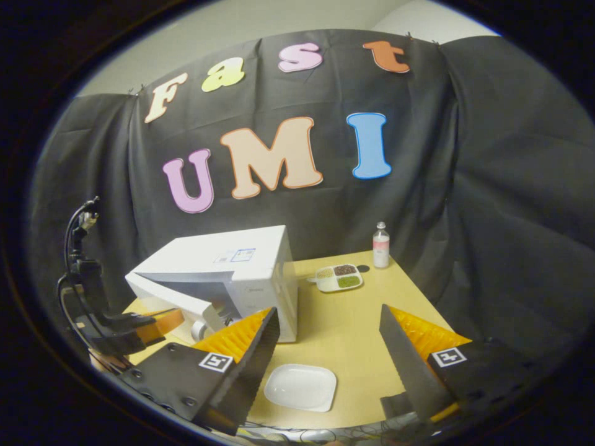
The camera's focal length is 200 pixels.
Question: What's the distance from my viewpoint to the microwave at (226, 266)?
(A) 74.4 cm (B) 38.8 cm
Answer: B

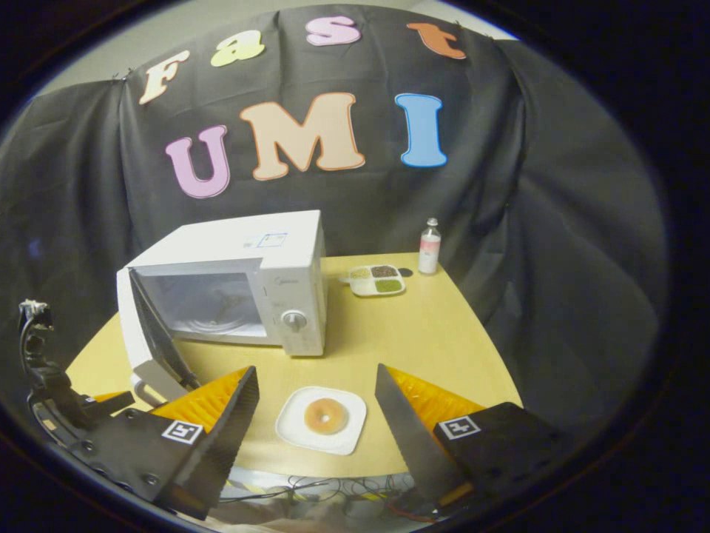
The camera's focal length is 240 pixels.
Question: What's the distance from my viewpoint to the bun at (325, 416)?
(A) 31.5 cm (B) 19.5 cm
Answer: A

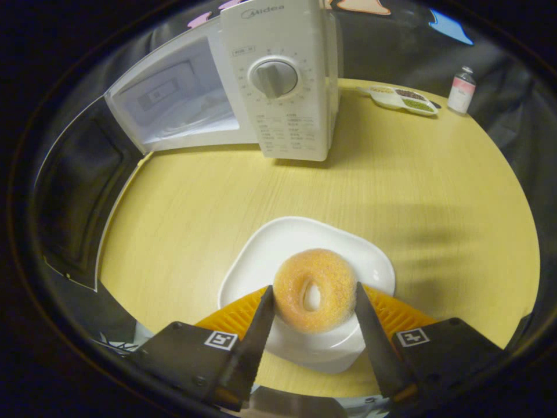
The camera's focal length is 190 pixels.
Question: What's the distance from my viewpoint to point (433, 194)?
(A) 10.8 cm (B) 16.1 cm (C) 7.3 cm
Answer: B

